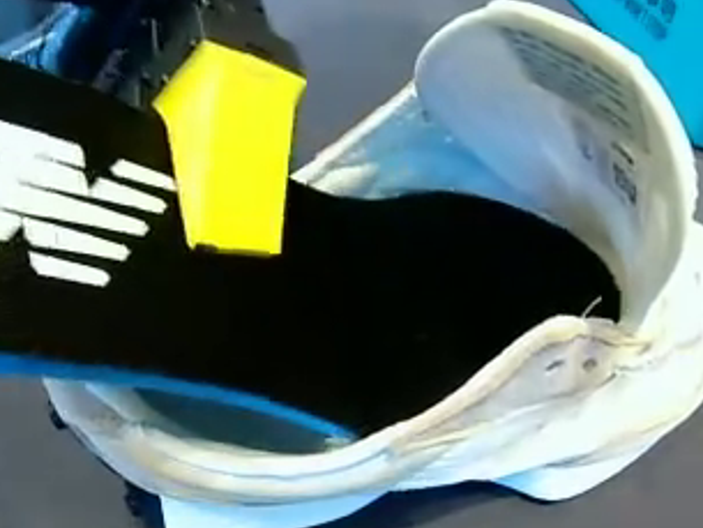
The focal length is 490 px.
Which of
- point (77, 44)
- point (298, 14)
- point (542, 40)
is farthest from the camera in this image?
point (298, 14)

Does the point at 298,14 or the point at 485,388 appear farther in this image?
the point at 298,14

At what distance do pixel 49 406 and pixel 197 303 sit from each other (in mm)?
169

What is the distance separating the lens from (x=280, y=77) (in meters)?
0.091

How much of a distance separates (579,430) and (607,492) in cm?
7.2

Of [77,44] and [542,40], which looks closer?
[542,40]

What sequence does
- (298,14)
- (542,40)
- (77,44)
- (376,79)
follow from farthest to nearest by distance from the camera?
(298,14) → (376,79) → (77,44) → (542,40)

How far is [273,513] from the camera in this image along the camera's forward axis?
6.07 inches

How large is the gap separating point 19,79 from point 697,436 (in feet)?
0.923

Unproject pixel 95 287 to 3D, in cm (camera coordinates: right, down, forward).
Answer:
(-3.9, 0.2, 6.8)

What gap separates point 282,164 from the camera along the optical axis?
9.2 centimetres

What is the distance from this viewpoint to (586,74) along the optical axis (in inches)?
3.09

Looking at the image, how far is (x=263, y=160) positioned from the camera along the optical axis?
0.295 ft

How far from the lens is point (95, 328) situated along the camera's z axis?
67mm

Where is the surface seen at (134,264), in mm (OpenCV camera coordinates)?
(-35, -1, 75)

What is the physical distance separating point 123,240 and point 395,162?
0.088 metres

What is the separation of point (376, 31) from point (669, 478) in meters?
0.370

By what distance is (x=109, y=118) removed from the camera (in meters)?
0.079

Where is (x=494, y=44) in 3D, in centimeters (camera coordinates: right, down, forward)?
(3.0, -4.8, 9.3)

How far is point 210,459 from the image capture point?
0.099m

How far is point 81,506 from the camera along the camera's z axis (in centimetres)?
16.5

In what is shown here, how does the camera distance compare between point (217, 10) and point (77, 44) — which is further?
point (77, 44)
